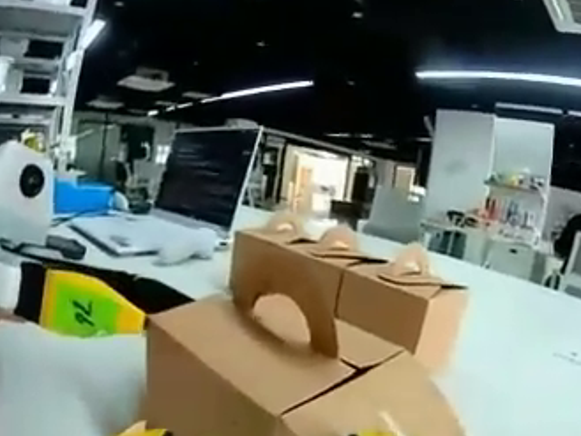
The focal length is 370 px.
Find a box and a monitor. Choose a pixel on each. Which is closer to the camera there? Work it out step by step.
Box: pixel (392, 299), depth ≈ 30.7 cm
Monitor: pixel (205, 179), depth ≈ 83.7 cm
Compare the depths: 30.7 < 83.7
Answer: box
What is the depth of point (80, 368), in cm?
26.1
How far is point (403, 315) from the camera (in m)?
0.298
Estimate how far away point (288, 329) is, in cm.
18.7
